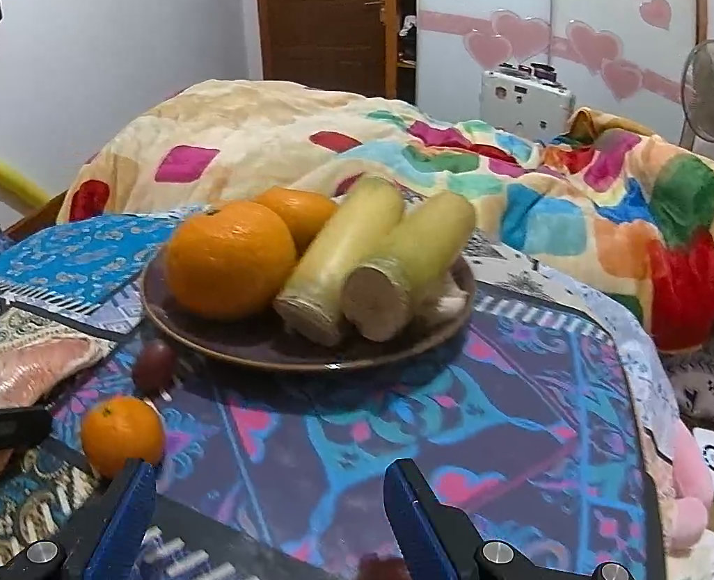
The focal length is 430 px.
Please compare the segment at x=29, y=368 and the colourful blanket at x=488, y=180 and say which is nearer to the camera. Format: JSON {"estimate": "segment"}
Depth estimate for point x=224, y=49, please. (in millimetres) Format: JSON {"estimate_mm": 2215}
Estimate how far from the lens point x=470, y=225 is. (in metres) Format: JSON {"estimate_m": 0.234}
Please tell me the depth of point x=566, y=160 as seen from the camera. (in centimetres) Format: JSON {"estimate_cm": 91.6}
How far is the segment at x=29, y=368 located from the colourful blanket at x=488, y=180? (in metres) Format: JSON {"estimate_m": 0.554}
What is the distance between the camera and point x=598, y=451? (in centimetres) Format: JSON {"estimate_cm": 16.7}
